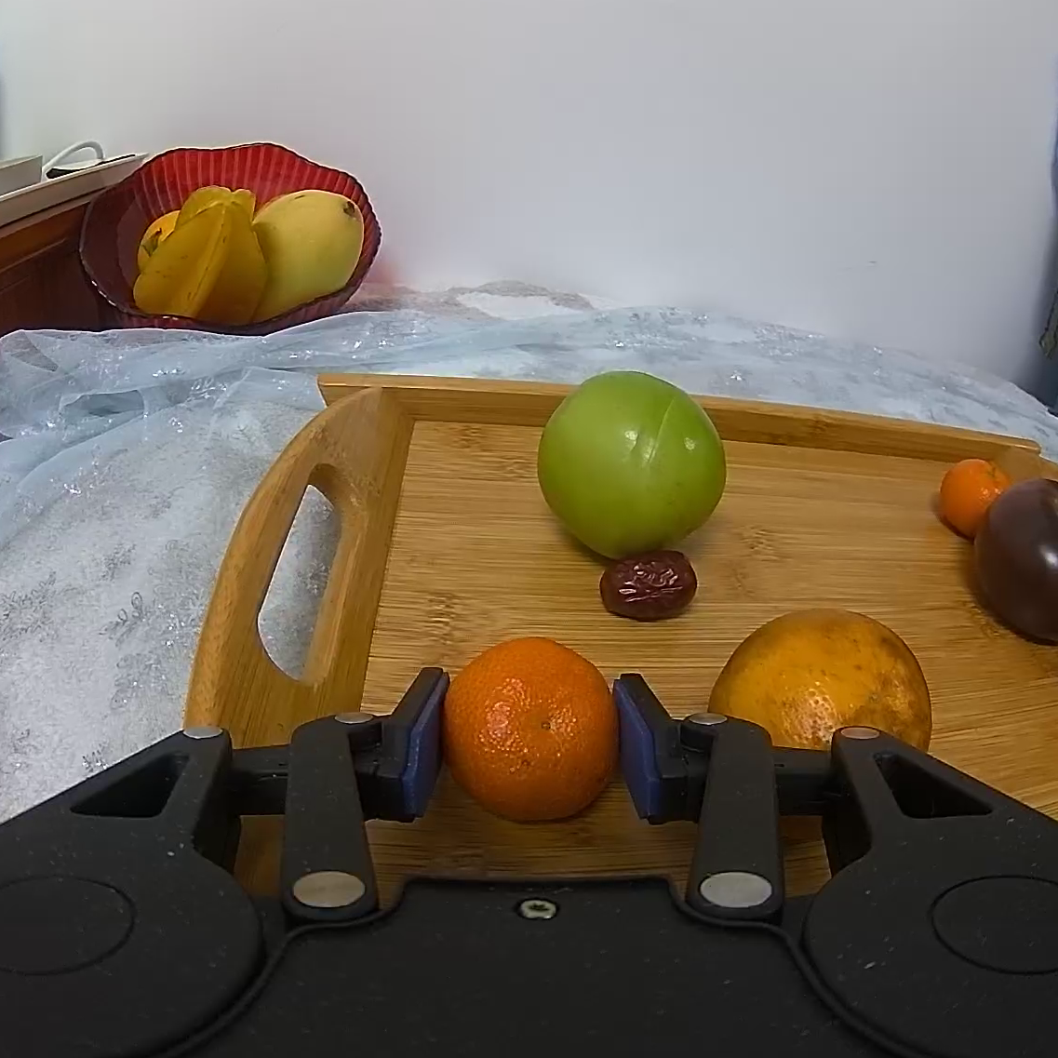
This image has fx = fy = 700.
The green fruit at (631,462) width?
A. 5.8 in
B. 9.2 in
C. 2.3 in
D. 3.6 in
C.
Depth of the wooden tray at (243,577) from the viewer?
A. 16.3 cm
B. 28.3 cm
A.
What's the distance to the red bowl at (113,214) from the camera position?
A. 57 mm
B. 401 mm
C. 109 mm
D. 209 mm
B.
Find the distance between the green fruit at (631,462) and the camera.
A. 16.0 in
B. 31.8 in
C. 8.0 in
C.
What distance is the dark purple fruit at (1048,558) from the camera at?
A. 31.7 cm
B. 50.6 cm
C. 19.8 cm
C.
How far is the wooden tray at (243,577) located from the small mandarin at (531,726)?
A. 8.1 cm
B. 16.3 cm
A.
